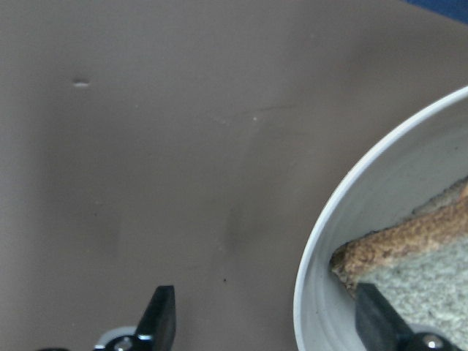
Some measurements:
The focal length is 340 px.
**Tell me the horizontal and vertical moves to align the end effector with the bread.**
6.8 centimeters to the right; 2.1 centimeters up

